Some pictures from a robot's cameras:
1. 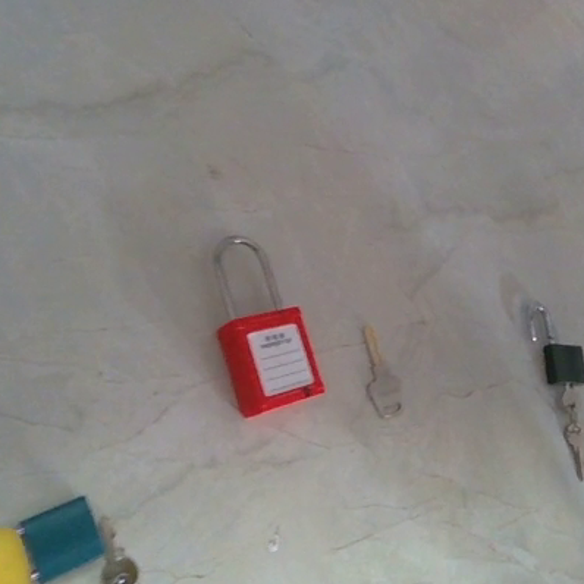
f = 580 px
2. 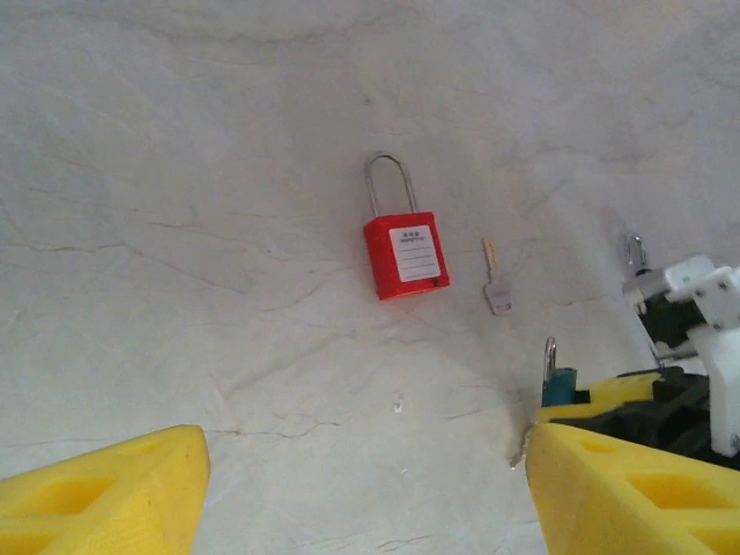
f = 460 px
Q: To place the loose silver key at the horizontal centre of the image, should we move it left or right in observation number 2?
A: Left
